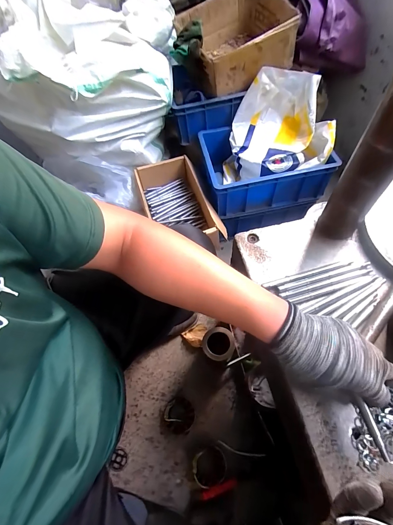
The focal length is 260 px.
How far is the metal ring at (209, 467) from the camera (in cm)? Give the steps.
Edges: (208, 445), (208, 489)
Actual span ≈ 10.8 cm
Span in pixels = 489 - 445 = 44 px
Depth = focal length * actual span / span in pixels = 260 * 10.8 / 44 = 63.8 cm
